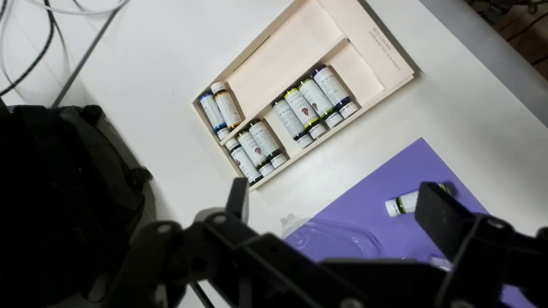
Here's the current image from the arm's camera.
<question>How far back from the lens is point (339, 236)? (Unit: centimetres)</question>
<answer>47.0 centimetres.</answer>
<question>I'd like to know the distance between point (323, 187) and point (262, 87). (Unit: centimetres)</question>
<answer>18.1 centimetres.</answer>
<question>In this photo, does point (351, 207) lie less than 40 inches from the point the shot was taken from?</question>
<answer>Yes.</answer>
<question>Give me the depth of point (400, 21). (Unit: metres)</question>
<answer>0.405 metres.</answer>
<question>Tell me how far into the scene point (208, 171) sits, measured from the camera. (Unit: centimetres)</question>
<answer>55.4 centimetres.</answer>
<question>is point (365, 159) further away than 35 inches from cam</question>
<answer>No.</answer>
